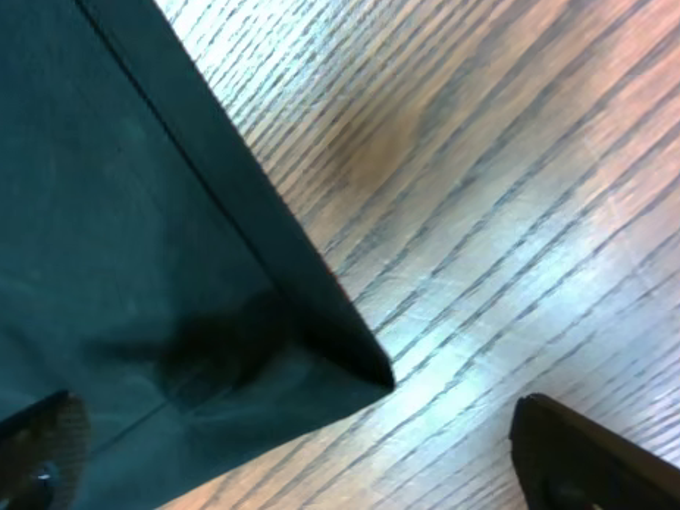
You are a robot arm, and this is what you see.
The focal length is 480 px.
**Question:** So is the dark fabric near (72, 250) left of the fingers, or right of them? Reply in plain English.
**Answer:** Left, I think.

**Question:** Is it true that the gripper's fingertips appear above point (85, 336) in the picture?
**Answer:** No.

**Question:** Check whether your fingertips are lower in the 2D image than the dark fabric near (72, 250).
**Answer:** Yes.

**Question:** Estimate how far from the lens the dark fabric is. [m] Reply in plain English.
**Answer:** About 0.147m.

